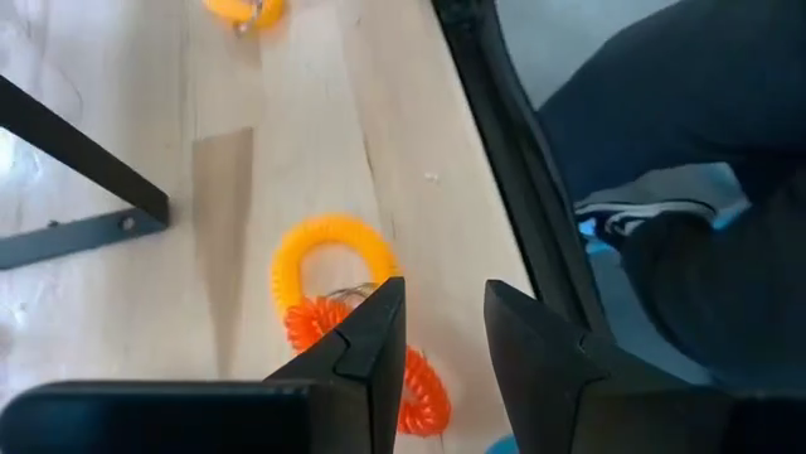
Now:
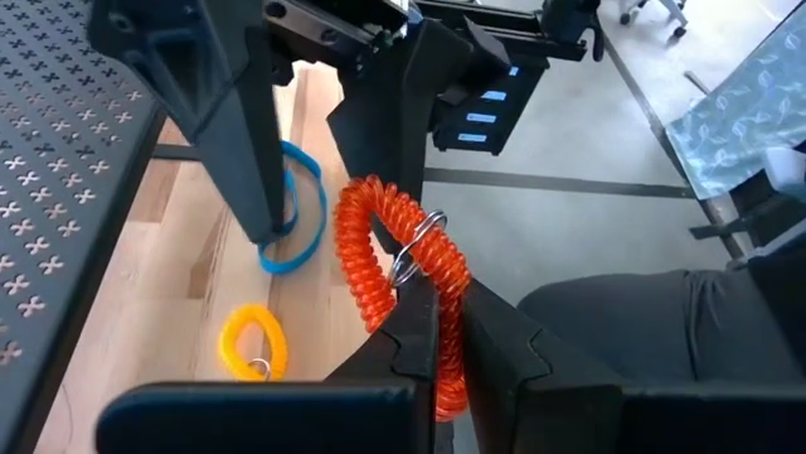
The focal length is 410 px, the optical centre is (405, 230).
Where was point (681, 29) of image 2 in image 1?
out of view
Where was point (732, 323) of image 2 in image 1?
out of view
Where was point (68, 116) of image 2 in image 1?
out of view
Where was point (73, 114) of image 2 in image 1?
out of view
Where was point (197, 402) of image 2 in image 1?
on the gripper
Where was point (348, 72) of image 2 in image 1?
moved
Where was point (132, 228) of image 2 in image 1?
out of view
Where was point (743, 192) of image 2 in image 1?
out of view
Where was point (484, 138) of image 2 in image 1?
out of view
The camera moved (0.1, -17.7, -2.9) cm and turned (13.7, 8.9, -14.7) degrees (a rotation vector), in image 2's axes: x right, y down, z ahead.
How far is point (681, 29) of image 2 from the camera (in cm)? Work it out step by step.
Same point in image 1: out of view, so can't triangulate
Depth by eye ≈ 263.2 cm
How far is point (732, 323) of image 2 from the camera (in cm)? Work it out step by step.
Same point in image 1: out of view, so can't triangulate
Depth by eye ≈ 56.5 cm
